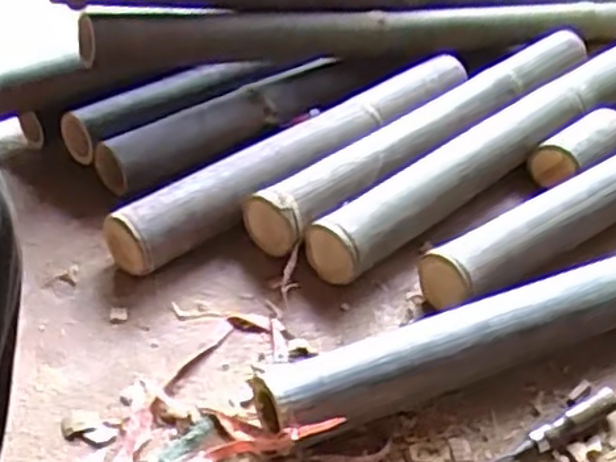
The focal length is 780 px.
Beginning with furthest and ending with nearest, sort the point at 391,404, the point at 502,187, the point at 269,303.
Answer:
the point at 502,187 → the point at 269,303 → the point at 391,404

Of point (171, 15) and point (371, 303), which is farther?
point (171, 15)

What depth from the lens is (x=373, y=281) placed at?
35.21 inches

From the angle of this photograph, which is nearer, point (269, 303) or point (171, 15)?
point (269, 303)

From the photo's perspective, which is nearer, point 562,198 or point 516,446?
point 516,446

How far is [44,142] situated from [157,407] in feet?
1.44

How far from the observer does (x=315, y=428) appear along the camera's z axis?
656 millimetres

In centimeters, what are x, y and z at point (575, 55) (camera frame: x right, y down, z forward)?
(41.5, -27.1, 123.5)

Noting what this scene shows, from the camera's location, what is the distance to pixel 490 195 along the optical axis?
3.527 feet

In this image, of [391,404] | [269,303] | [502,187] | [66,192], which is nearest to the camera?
[391,404]

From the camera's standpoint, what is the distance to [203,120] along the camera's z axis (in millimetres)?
1007

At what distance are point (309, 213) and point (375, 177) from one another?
114mm

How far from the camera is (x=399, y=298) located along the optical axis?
0.88 meters

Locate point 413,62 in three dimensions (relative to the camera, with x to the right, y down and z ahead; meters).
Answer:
(0.154, -0.246, 1.153)

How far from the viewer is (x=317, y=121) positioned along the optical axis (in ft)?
3.36

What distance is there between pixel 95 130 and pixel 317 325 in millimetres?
376

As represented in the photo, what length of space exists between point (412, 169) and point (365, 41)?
0.796 ft

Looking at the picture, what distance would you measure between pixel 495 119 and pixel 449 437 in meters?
0.49

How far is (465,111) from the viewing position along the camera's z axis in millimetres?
1079

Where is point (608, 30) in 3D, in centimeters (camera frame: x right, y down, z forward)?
(52.2, -34.8, 138.6)

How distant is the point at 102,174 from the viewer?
3.170 feet

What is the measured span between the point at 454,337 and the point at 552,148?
39.7cm

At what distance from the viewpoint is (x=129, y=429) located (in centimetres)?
70.4
